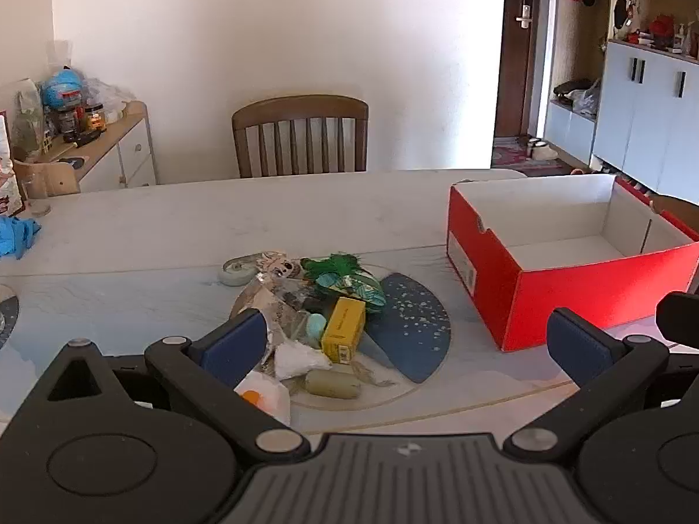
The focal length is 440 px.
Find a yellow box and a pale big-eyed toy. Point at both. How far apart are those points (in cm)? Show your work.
Yellow box: at (344, 329), depth: about 42.7 cm
Pale big-eyed toy: at (278, 265), depth: about 53.2 cm
Difference in the image plane: about 11.2 cm
Depth difference = 53.2 - 42.7 = 10.5 cm
Straight-line distance = sqrt(difference in the image plane^2 + depth difference^2) = sqrt(11.2^2 + 10.5^2) = 15.4 cm
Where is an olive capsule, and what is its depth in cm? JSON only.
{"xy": [332, 384], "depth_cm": 38.1}
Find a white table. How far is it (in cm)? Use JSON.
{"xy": [179, 222], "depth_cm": 66.7}
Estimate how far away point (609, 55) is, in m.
2.46
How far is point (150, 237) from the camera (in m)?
0.62
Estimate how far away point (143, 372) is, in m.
0.08
